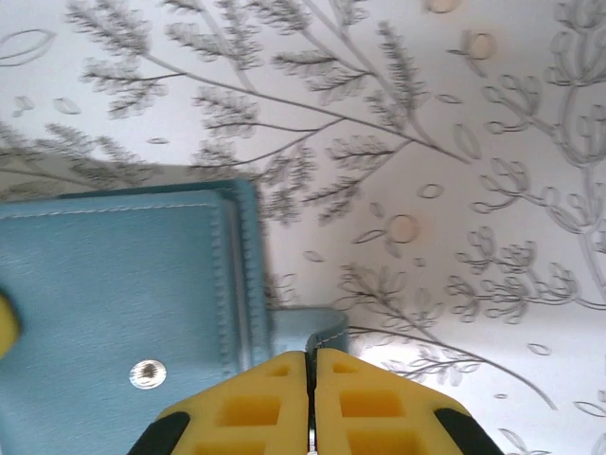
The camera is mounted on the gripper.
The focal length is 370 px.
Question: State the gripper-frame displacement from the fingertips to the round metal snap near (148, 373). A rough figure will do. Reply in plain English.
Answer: 5 cm to the left, 1 cm down and 1 cm forward in the gripper frame.

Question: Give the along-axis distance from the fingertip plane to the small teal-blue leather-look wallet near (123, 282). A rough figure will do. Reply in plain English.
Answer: Approx. 2 cm.

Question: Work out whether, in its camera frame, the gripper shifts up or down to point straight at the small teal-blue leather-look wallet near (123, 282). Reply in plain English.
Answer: The gripper should go up.

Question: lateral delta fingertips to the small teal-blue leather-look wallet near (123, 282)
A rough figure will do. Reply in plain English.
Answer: About 5 cm to the left.

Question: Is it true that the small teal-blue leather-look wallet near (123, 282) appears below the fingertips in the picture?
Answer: No.

